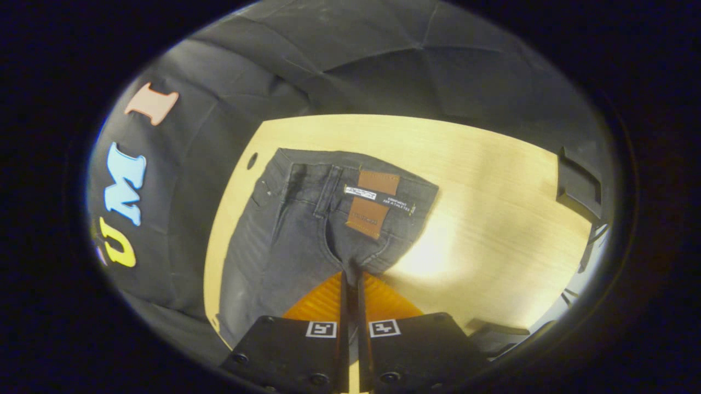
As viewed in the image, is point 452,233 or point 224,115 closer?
point 452,233

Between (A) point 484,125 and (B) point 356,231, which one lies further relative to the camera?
(A) point 484,125

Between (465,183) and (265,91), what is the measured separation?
2.469 feet

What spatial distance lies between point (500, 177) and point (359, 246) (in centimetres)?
15.1

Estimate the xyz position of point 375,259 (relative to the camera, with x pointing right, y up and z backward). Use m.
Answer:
(0.020, -0.057, -0.144)

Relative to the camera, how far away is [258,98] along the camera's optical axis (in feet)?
1.656

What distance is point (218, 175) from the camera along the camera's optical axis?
0.564m

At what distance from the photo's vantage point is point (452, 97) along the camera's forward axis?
0.368 metres

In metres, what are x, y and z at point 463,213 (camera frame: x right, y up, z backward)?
(0.095, -0.011, -0.128)

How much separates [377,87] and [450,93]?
0.247 meters

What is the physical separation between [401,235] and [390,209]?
2.7cm

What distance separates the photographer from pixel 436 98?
409 millimetres

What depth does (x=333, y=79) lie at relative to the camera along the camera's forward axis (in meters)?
0.499

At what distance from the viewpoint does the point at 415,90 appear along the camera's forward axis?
1.361ft

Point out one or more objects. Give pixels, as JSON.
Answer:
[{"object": "black box", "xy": [578, 184]}, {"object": "tabletop", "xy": [252, 160]}]

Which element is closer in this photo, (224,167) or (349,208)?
(349,208)

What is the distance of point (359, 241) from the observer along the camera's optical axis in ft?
0.508

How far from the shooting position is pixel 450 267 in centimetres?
11.8
